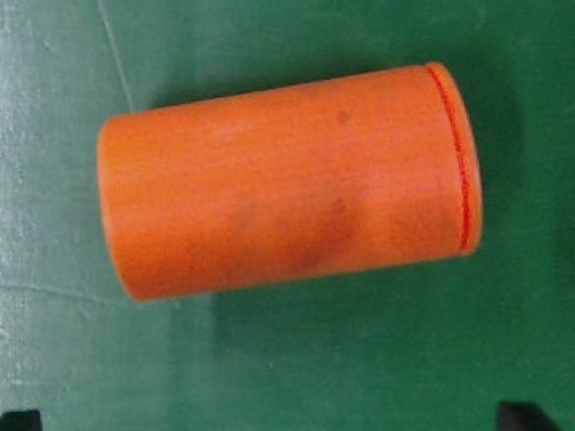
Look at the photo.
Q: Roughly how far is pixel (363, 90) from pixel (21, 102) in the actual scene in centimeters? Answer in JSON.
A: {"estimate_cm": 9.0}
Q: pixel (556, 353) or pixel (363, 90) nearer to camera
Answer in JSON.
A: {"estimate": "pixel (363, 90)"}
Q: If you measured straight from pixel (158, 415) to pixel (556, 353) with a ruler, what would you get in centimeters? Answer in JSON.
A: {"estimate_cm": 10.6}
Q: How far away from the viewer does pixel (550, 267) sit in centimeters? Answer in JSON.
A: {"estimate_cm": 20.2}
